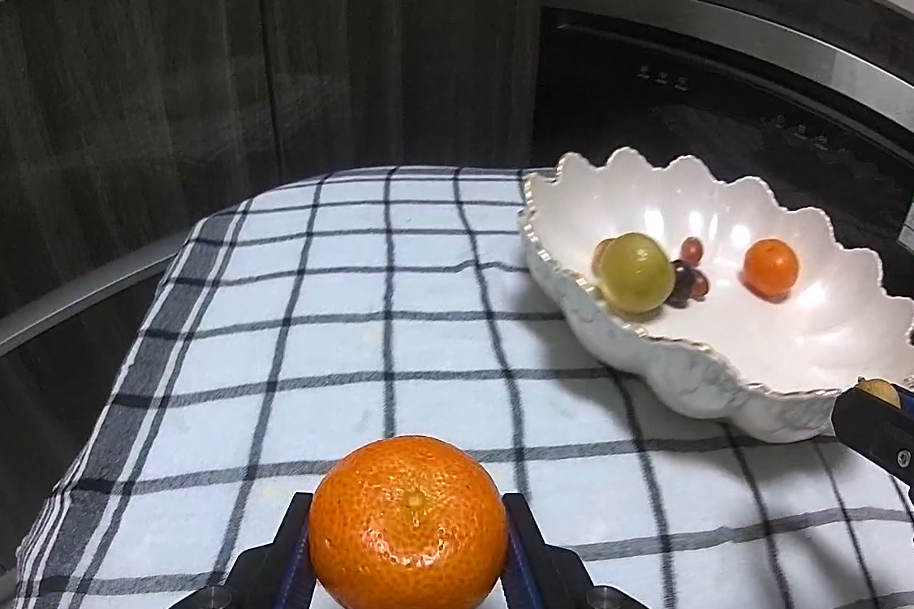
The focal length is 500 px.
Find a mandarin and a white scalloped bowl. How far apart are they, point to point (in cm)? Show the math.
Mandarin: at (406, 516), depth ≈ 9.3 cm
White scalloped bowl: at (744, 359), depth ≈ 25.5 cm
Gap in the image plane ≈ 21.3 cm
Depth gap = 25.5 − 9.3 = 16.2 cm
Total distance = √(gap in the image plane² + depth gap²) = √(21.3² + 16.2²) = 26.8 cm
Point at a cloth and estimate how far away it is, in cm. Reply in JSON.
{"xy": [321, 319], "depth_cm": 29.3}
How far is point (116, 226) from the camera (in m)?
0.438
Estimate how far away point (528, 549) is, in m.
0.091
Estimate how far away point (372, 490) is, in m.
0.097
